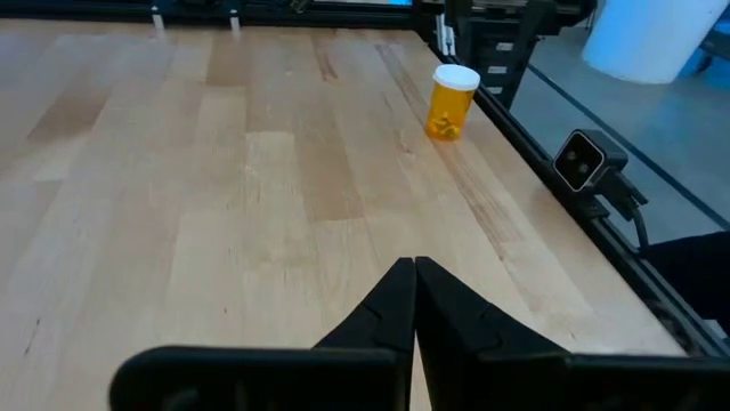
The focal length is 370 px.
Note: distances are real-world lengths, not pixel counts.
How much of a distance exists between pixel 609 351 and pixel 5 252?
40.1 centimetres

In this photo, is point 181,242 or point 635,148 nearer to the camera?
point 181,242

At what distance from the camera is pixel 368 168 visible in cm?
34.9

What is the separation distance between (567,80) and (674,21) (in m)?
0.74

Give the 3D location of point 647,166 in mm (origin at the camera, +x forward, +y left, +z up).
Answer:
(2035, -1550, 241)

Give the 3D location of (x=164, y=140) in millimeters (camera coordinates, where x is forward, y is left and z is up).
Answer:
(345, 191, 64)

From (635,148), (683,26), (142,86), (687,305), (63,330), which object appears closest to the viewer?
(63,330)

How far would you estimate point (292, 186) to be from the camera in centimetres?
31.9

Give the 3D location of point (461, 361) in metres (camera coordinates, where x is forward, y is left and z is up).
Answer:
(0.060, -0.015, -0.025)

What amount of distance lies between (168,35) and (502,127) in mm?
472

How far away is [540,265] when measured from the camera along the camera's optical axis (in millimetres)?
285

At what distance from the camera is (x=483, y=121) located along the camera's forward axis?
1.445 ft

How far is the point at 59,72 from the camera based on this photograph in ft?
1.36

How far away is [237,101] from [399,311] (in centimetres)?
39.7

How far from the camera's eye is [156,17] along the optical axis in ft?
1.74

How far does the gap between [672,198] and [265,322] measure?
228.1 cm

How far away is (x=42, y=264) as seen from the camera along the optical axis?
0.780ft

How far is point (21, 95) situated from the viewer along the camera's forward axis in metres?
0.37

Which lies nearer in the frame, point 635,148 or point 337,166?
point 337,166

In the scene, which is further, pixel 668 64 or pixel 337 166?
pixel 668 64

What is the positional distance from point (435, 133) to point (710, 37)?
11.954 feet

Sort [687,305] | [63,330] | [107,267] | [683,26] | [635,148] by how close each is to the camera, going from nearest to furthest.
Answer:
[63,330] → [107,267] → [687,305] → [635,148] → [683,26]

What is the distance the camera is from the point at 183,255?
0.837ft
